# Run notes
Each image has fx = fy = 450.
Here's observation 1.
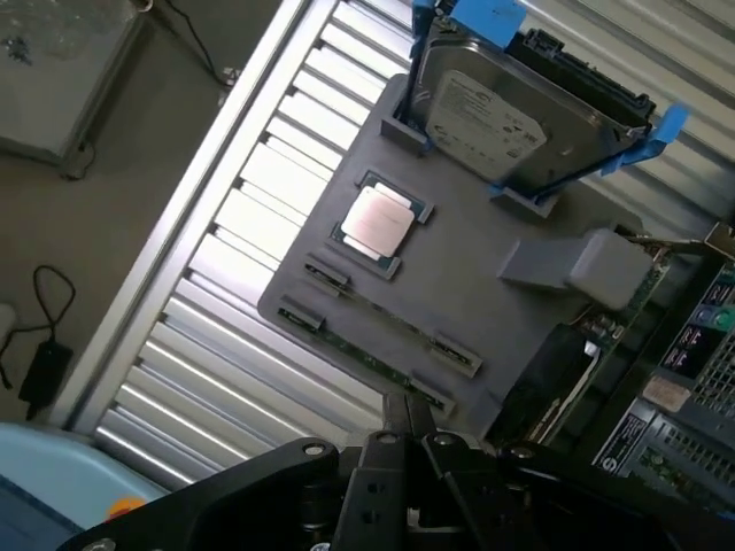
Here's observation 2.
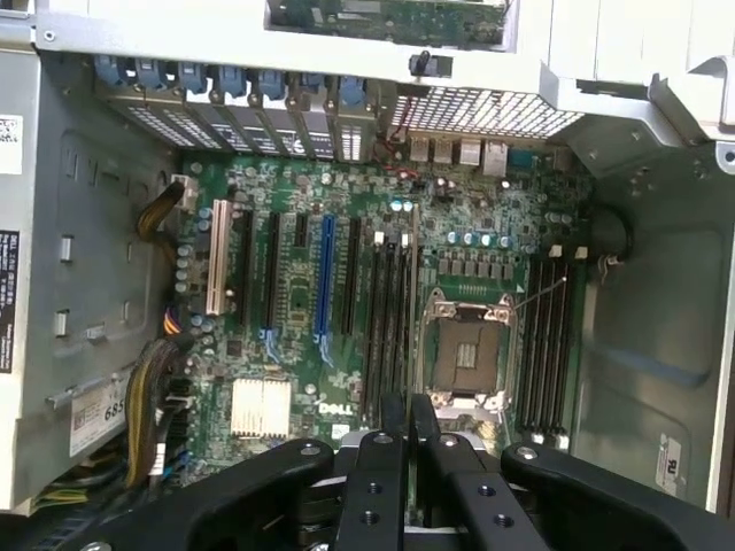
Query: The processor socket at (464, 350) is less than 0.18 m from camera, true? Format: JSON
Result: {"answer": false}
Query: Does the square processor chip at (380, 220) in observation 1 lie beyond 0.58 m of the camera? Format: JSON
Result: {"answer": false}
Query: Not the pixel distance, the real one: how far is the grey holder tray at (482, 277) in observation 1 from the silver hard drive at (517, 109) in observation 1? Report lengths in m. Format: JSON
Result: {"answer_m": 0.147}
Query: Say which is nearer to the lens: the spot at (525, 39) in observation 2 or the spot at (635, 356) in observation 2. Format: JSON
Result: {"answer": "spot at (635, 356) in observation 2"}
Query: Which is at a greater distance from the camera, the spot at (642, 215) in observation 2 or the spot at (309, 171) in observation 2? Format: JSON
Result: {"answer": "spot at (309, 171) in observation 2"}
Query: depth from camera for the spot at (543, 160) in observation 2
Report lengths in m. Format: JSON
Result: {"answer_m": 0.356}
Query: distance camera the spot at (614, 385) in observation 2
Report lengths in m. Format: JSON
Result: {"answer_m": 0.319}
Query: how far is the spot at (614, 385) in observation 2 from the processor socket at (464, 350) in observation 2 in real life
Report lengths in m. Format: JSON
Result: {"answer_m": 0.108}
